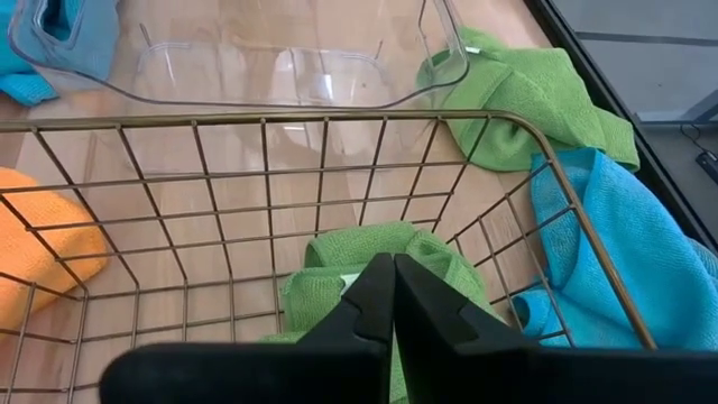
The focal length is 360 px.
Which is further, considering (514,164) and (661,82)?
(661,82)

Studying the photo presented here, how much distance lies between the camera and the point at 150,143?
0.910ft

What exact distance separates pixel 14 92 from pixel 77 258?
0.514 feet

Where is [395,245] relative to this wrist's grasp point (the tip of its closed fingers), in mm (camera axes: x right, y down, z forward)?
(10, 8, 117)

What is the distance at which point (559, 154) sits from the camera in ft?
1.08

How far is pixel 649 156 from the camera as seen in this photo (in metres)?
0.36

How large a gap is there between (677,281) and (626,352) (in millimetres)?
266

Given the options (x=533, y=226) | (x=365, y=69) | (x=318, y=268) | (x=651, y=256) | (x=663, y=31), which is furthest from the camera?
(x=663, y=31)

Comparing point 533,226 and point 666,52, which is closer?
point 533,226

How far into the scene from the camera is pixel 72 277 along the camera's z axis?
0.21 metres

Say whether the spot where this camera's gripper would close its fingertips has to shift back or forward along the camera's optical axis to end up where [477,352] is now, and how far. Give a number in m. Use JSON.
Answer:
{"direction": "back", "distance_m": 0.056}

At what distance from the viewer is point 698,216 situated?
333 millimetres

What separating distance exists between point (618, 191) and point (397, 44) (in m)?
0.26

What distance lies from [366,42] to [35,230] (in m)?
0.33

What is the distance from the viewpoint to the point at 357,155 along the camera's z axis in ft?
1.02

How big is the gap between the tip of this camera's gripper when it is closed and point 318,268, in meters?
0.11

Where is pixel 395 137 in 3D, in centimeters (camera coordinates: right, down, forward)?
(3.0, -5.9, 32.9)

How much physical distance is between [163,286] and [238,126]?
0.14 metres

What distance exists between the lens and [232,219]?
0.856 ft

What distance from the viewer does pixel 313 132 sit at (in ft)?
1.03

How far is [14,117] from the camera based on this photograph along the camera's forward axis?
26.7cm

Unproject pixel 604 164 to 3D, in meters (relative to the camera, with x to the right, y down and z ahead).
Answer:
(0.188, -0.030, 0.280)

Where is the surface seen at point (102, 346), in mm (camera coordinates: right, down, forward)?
(-151, 83, 209)

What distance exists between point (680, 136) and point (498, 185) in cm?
204.5

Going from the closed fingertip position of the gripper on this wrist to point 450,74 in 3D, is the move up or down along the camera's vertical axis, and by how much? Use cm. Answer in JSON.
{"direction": "up", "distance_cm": 10.5}

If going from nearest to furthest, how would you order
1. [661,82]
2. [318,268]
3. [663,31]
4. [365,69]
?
[318,268], [365,69], [661,82], [663,31]

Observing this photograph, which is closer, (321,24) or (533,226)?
(533,226)
